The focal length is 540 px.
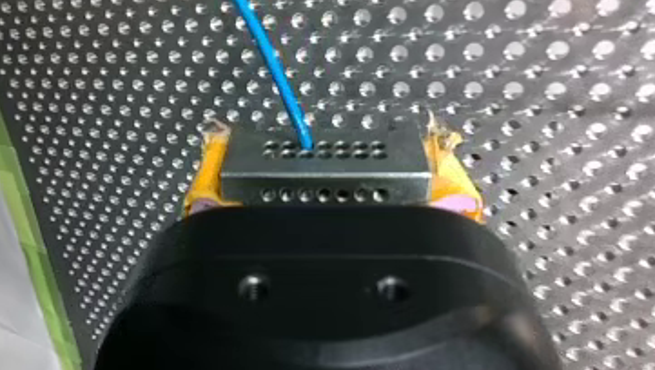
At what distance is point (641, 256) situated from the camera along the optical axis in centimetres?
29.4

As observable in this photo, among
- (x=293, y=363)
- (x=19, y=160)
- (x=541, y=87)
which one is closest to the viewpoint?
(x=293, y=363)

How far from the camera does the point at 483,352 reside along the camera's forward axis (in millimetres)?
72

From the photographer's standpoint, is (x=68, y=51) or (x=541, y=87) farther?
(x=68, y=51)

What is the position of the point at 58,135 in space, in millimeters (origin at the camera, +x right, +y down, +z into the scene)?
(-230, -43, 460)

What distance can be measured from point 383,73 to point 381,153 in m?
0.199

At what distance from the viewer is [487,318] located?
75 mm

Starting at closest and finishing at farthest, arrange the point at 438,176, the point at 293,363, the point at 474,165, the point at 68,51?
the point at 293,363
the point at 438,176
the point at 474,165
the point at 68,51

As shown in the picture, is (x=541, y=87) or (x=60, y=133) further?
(x=60, y=133)

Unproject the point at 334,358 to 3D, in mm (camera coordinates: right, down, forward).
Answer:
(1, 22, 69)

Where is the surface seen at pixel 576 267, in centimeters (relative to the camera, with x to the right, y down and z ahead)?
(13.9, 4.6, 31.2)

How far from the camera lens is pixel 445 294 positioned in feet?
0.251

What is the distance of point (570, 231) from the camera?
30.4 cm

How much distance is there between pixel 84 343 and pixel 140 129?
301 mm

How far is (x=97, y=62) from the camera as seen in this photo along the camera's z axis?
40.5 cm

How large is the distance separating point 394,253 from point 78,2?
38.7 cm

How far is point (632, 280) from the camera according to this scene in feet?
0.990

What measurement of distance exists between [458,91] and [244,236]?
0.774 ft

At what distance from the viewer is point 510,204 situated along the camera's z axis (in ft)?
1.027

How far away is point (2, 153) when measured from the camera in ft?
1.653

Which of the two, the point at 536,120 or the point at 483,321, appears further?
the point at 536,120

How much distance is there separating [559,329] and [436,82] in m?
0.166
